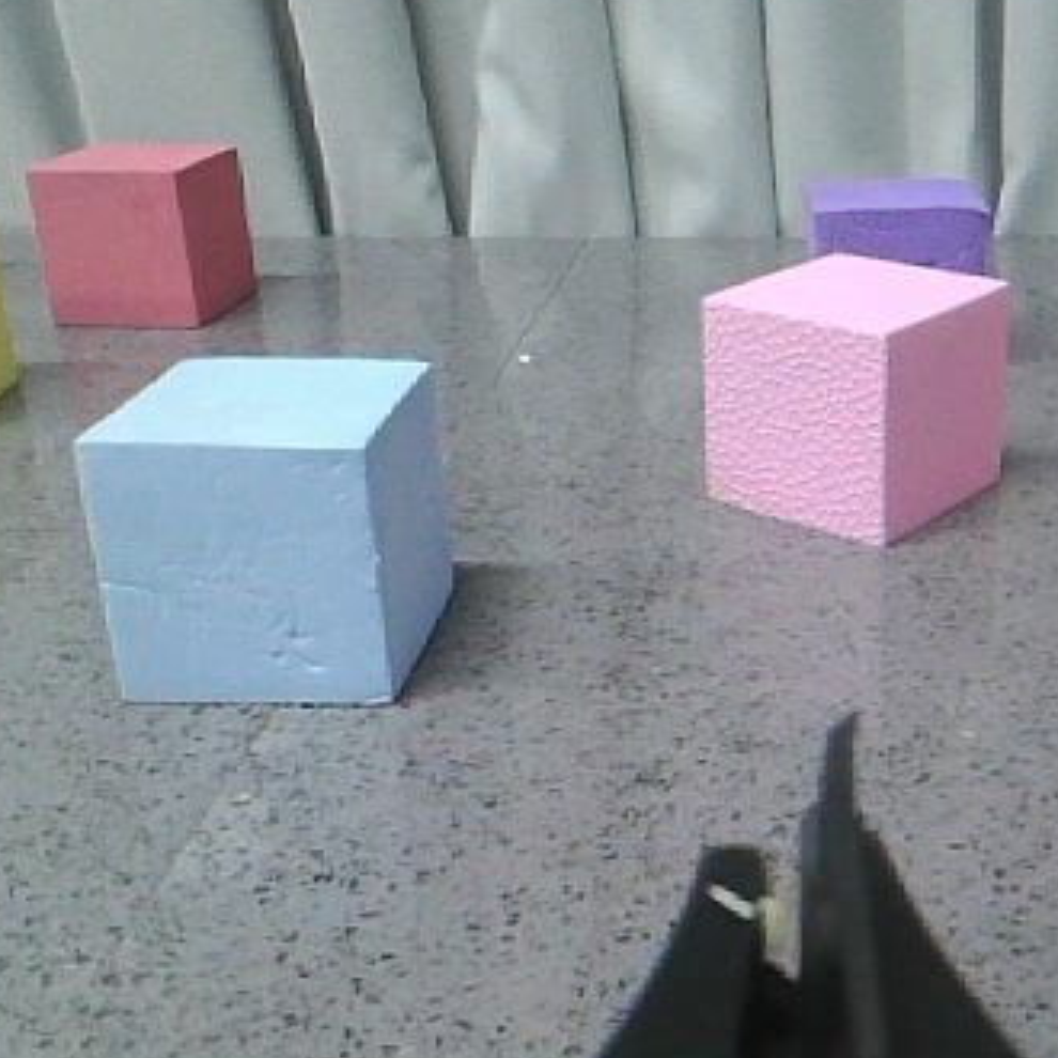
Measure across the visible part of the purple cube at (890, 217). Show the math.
Actual size ≈ 6.1 cm
Edge pixels: (813, 208), (991, 230)
Size in the image = √((991 - 813)² + (230 - 208)²) = 179 px
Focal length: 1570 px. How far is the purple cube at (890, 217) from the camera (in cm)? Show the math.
Depth = focal length · actual size / size in the image = 1570 · 6.1 / 179 = 53.5 cm
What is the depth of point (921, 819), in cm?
30.0
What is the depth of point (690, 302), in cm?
65.0
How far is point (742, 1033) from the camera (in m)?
0.087
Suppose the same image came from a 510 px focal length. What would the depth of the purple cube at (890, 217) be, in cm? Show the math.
Depth = focal length · actual size / size in the image = 510 · 6.1 / 179 = 17.4 cm
